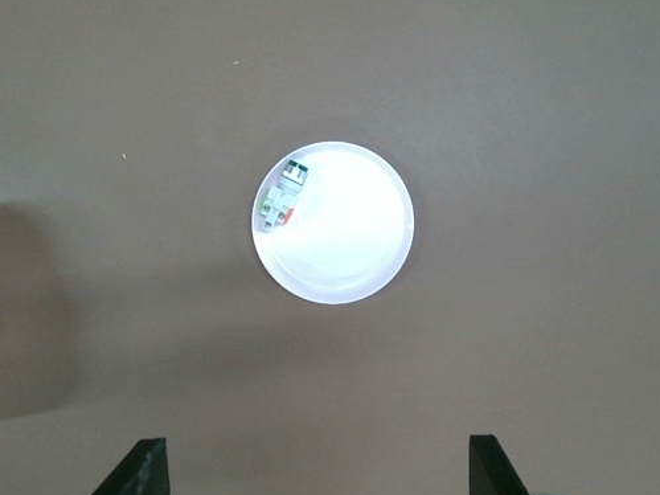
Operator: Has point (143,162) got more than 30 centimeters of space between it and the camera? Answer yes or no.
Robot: Yes
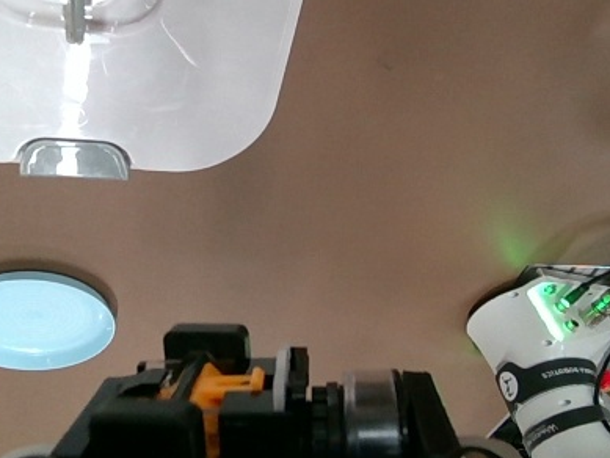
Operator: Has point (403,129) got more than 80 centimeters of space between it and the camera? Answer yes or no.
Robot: No
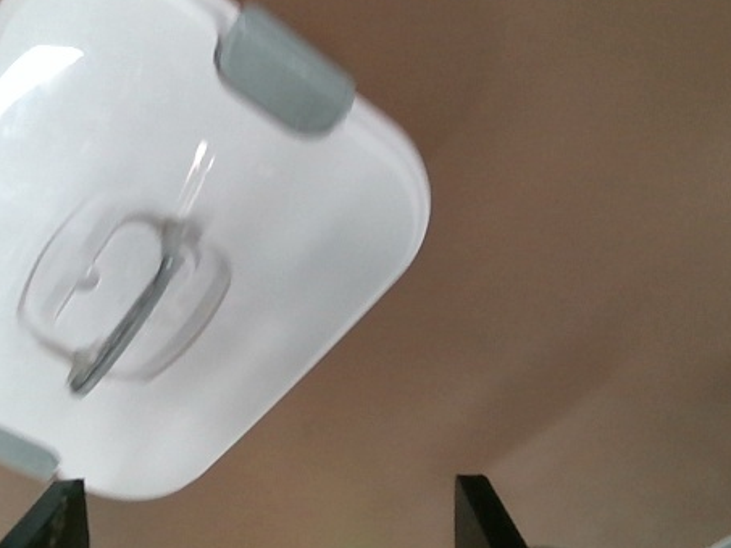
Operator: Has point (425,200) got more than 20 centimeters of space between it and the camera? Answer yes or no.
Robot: Yes
